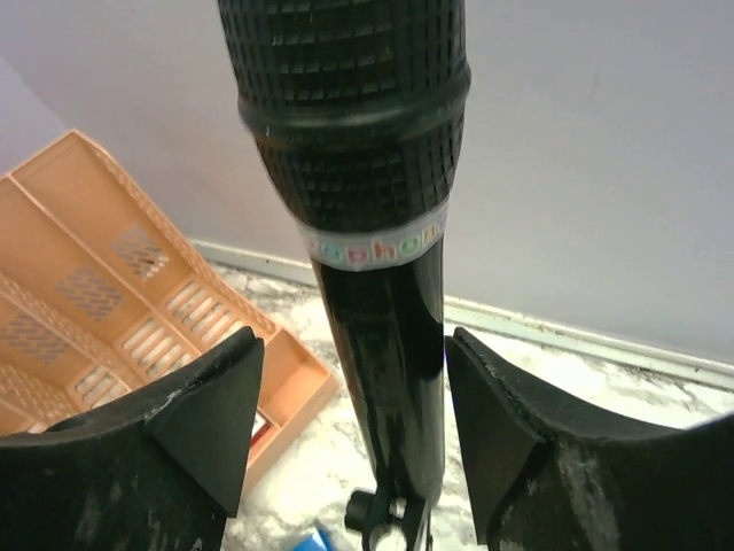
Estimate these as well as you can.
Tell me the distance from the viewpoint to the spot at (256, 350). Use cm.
14.2
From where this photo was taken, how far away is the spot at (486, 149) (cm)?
38.1
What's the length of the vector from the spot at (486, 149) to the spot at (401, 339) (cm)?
30.5
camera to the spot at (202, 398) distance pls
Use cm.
9.8
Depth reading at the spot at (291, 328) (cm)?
61.3
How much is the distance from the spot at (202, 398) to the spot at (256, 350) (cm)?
4.4
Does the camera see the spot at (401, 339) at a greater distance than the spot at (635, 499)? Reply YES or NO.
YES
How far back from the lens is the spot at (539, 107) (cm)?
33.0
